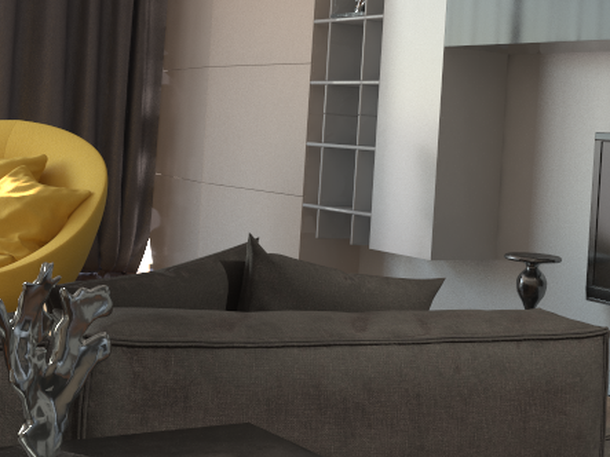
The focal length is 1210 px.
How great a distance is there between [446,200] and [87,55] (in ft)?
11.0

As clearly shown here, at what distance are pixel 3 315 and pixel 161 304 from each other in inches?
36.3

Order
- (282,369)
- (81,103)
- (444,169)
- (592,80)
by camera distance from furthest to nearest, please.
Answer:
1. (81,103)
2. (444,169)
3. (592,80)
4. (282,369)

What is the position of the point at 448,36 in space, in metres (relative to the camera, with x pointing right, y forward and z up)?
(0.64, 5.32, 0.85)

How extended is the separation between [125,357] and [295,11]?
183 inches

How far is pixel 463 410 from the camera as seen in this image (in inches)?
87.7

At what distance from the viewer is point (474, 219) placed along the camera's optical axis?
5.53 meters

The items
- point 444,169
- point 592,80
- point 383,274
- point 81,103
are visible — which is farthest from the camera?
point 81,103

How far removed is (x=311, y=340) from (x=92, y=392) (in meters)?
0.38

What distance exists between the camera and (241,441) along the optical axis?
1838 millimetres

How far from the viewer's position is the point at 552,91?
5.29 m

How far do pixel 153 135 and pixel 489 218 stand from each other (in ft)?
11.1

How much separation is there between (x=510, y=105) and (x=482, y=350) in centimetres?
342

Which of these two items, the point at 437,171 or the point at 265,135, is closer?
the point at 437,171

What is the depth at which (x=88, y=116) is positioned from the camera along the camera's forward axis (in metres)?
7.97

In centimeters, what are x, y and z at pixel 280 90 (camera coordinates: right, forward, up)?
(-13, 658, 75)

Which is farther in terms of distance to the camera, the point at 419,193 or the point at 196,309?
the point at 419,193

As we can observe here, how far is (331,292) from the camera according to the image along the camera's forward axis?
2.46 metres

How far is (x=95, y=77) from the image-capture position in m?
7.96

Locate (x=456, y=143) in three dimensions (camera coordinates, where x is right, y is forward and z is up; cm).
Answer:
(69, 543, 38)

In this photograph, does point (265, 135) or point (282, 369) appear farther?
point (265, 135)

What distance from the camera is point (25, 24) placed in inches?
306

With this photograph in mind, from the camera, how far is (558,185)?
525 centimetres
